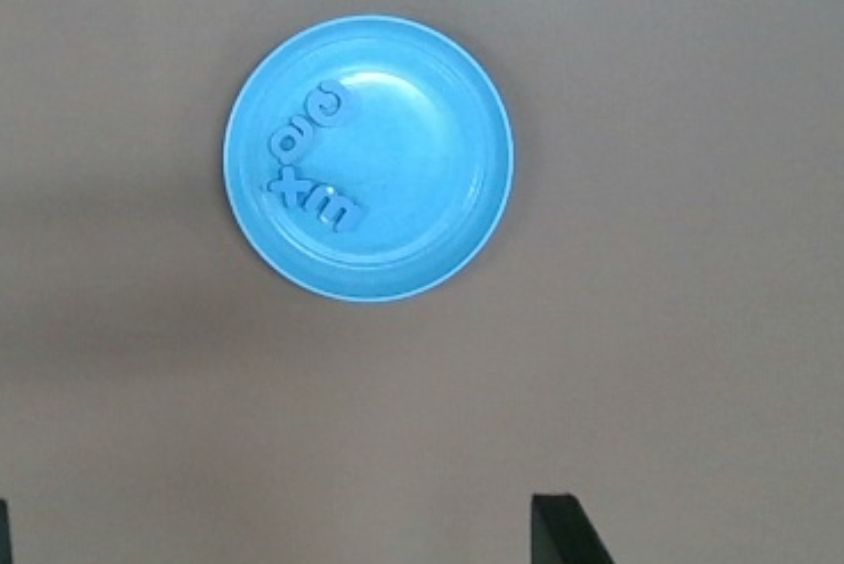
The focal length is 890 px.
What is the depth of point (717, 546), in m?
0.68
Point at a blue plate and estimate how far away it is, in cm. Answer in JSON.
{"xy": [366, 147], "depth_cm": 62.0}
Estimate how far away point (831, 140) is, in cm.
62.2
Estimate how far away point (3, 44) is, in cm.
61.2
